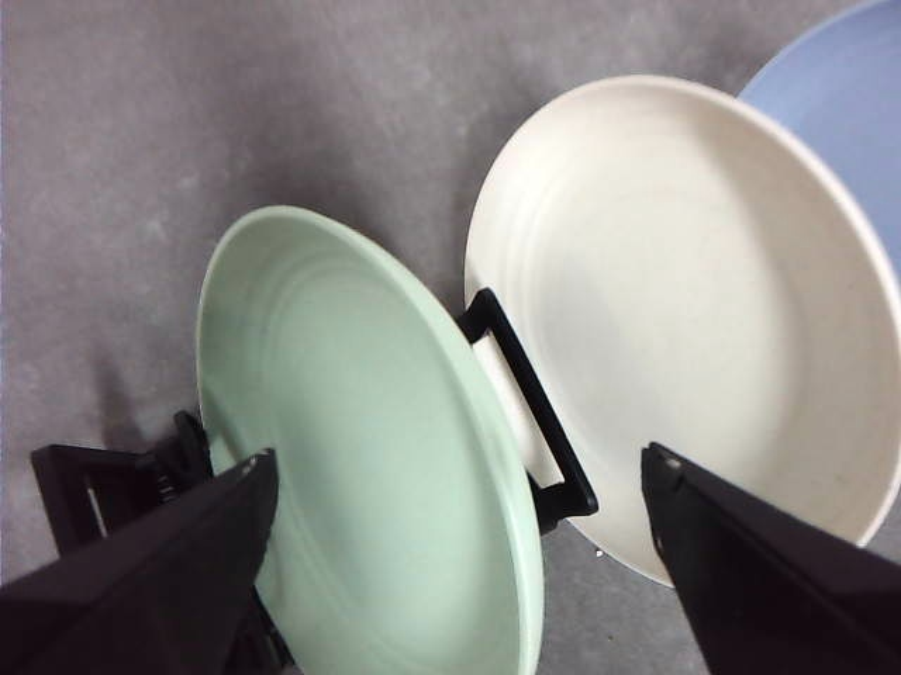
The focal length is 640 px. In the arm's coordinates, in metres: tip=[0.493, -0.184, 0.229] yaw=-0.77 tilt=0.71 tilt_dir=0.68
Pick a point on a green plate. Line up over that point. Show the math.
Green plate: at (365, 464)
Going straight down, the gripper lands at: (438, 504)
Gap right in the image ≈ -0.027 m
Gap up in the image ≈ 0.017 m
Image right, in the arm's axes = (cos(yaw), sin(yaw)) = (cos(-0.77), sin(-0.77)) = (0.718, -0.696)
Image up, in the arm's axes = (-sin(yaw), cos(yaw)) = (0.696, 0.718)
Move = gap right · image right + gap up · image up = -0.027 · (0.718, -0.696) + 0.017 · (0.696, 0.718) = (-0.008, 0.031) m
Goal = tip + move = (0.493, -0.184) + (-0.008, 0.031) = (0.485, -0.153) m
Length of the move = √((-0.008)² + 0.031²) = 0.032 m
Lined up already (within 0.02 m)? 0.032 ≥ 0.02, so no
